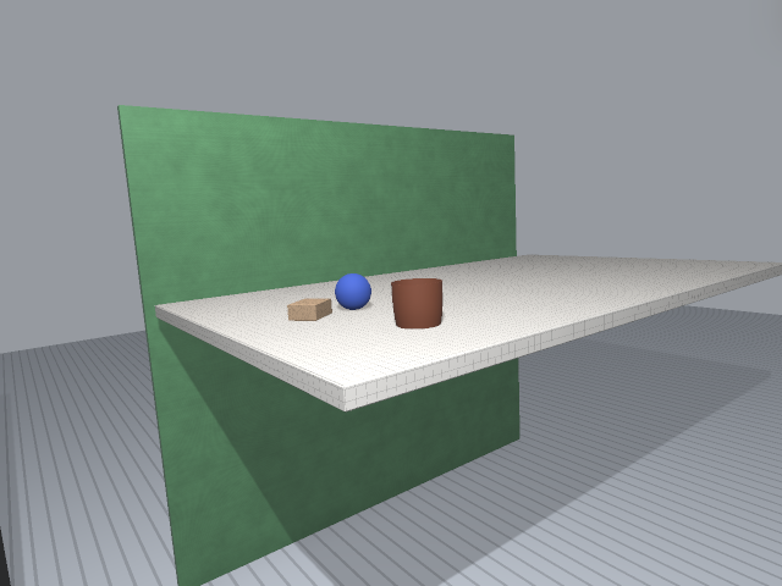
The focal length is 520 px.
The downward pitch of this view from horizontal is 8 deg.
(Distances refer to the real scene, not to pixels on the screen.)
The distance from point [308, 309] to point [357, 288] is 104 millimetres.
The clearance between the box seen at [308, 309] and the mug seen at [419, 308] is 132 millimetres.
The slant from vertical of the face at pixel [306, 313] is 0 deg.
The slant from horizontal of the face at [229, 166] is 90 deg.
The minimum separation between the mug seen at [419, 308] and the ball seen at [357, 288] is 89 millimetres.
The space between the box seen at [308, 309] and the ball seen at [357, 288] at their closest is 12 millimetres.
